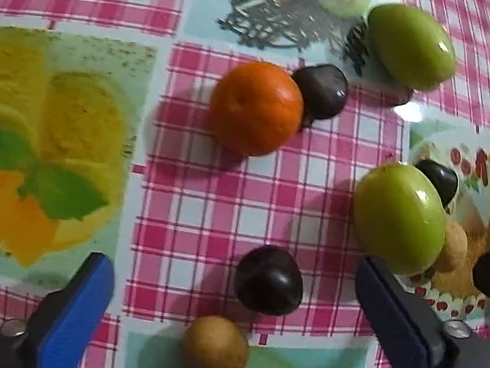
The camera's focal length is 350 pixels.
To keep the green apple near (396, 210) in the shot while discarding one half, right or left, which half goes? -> left
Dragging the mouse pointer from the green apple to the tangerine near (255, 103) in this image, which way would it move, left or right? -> left
